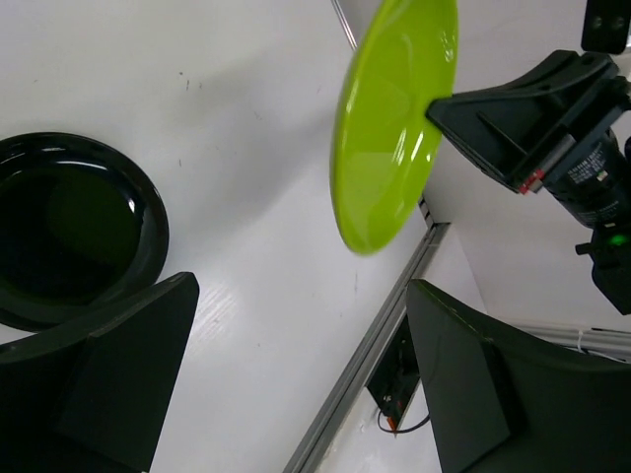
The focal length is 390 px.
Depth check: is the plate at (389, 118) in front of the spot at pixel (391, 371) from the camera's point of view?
Yes
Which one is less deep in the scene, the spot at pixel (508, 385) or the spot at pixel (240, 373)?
The spot at pixel (508, 385) is nearer.
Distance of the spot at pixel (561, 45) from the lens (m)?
Roughly 0.502 m.
